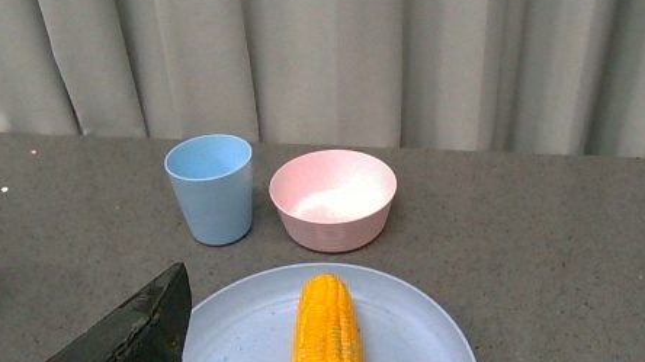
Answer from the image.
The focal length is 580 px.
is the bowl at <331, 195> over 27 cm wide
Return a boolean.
False

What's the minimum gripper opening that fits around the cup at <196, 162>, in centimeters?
6.9

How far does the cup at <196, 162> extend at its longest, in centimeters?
10.5

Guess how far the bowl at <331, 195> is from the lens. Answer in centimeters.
60.6

